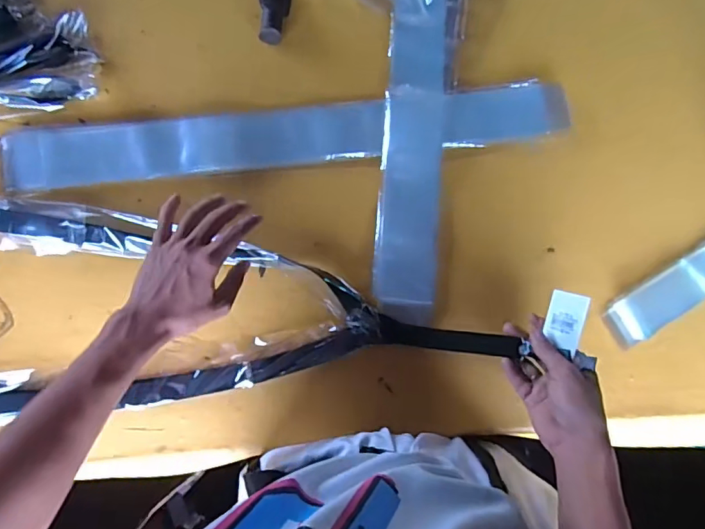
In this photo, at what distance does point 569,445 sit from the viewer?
485 millimetres

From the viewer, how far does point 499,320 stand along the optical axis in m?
0.59

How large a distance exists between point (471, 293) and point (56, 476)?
0.46 metres

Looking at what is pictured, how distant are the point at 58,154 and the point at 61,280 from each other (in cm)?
14.4

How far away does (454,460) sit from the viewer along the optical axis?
48.3 centimetres

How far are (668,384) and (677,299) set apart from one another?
10.6cm

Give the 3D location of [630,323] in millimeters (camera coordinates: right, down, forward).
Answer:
(339, 71, 612)

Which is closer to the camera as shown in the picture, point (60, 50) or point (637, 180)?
point (60, 50)

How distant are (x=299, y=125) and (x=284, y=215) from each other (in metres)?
0.11

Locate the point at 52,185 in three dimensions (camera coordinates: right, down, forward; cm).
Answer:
(-33.8, -9.0, 53.6)

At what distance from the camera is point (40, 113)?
544 mm

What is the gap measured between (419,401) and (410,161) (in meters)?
0.29

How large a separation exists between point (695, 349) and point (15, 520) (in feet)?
2.39

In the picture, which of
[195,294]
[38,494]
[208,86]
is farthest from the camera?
[208,86]

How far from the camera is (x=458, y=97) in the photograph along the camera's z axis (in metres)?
0.62

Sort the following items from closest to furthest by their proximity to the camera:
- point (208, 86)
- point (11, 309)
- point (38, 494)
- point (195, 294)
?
1. point (38, 494)
2. point (195, 294)
3. point (11, 309)
4. point (208, 86)

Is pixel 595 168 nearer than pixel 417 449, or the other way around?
pixel 417 449

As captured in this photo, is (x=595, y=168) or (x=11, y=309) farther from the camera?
(x=595, y=168)

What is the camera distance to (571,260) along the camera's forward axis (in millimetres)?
616

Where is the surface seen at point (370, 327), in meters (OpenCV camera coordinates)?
(0.020, 0.072, 0.569)

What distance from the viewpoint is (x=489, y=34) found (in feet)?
2.11

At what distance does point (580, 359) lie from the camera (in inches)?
21.18

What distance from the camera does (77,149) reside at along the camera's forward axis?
0.54 m
